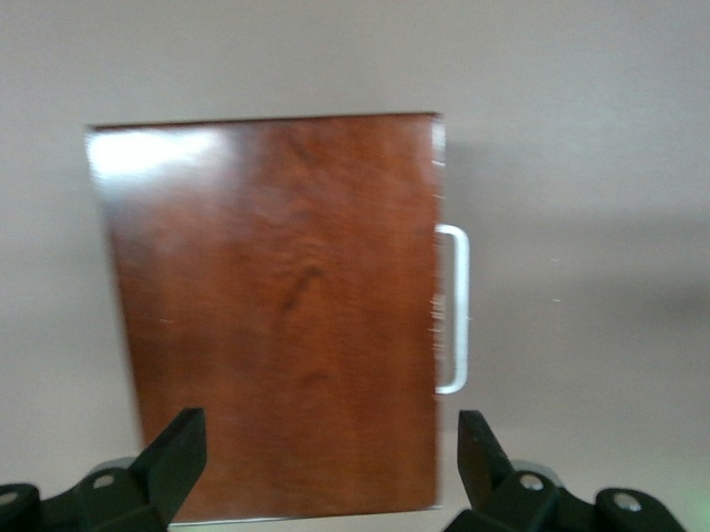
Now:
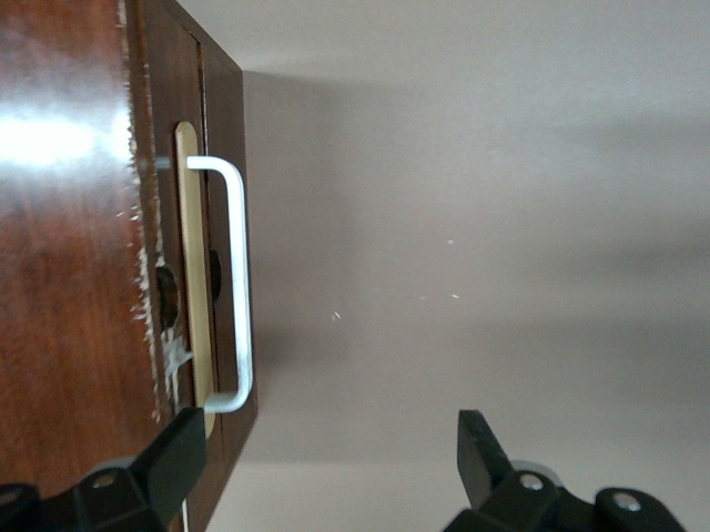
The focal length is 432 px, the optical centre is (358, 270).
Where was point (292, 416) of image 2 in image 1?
hidden
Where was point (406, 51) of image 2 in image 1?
[527, 120]
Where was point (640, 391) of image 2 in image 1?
[692, 368]
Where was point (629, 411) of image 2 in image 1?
[684, 383]
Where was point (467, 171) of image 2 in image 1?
[569, 208]
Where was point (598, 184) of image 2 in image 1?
[665, 215]
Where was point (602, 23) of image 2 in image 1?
[672, 97]
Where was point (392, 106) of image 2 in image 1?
[515, 162]
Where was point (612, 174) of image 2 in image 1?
[676, 207]
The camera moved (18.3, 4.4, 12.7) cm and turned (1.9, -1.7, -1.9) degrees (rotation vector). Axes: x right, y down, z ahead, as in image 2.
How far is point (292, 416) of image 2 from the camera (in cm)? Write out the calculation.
Match in image 1: hidden, so can't triangulate
Depth ~ 46.0 cm
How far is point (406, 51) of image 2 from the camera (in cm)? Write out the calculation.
Match in image 1: (527, 120)
Lens distortion: small
With the camera's turn undone = (527, 120) rotated by (-1.9, 1.7, 1.9) degrees = (545, 140)
Disparity in x = 545 - 406 = 139 px
Pixels from centre = 545 - 358 = 187 px
Depth = (focal length * move right - pixels from centre * move ahead) / disparity = (432 * 18.3 - 187 * 12.7) / 139 = (7905.6 - 2374.9) / 139 = 5530.7 / 139 = 39.8 cm
